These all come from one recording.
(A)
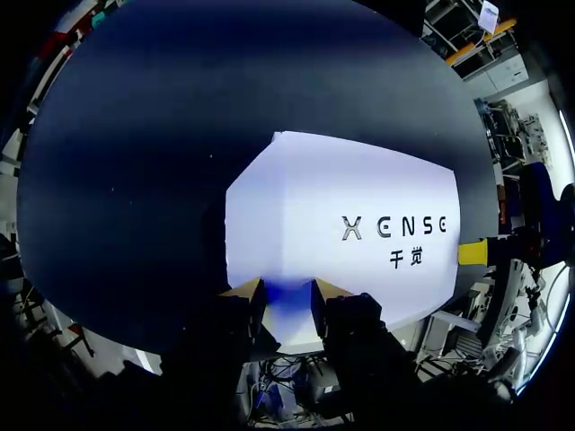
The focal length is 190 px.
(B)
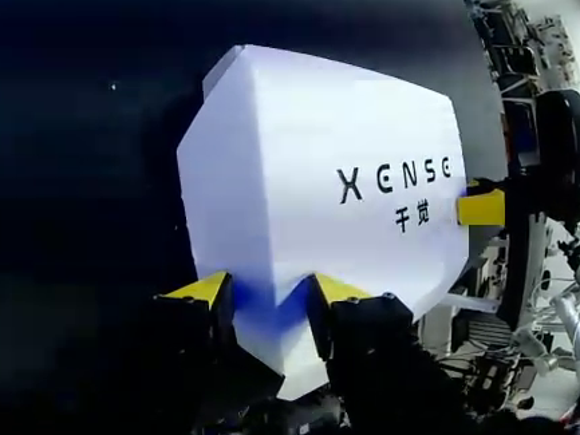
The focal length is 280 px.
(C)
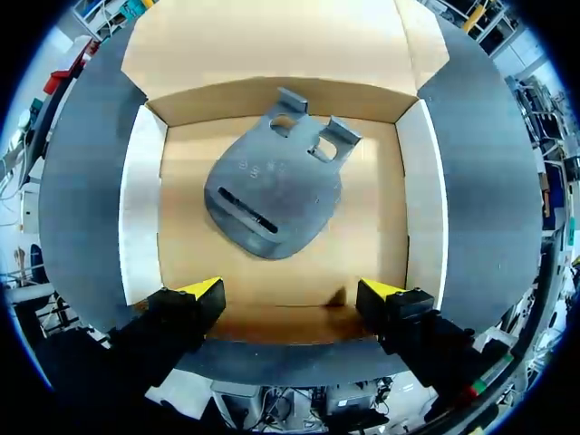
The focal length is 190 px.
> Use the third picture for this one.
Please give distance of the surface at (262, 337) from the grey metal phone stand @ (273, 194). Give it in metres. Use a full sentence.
The segment joining the surface at (262, 337) and the grey metal phone stand @ (273, 194) has a length of 0.077 meters.
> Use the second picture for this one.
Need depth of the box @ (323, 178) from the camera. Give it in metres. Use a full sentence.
Along the camera's viewing axis, the box @ (323, 178) is 0.111 meters out.
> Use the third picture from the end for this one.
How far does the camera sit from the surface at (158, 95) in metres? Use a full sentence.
The surface at (158, 95) has a depth from the camera of 0.126 meters.
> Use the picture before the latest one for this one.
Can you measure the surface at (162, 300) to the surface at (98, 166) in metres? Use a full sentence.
The estimated distance from the surface at (98, 166) to the surface at (162, 300) is 0.063 meters.
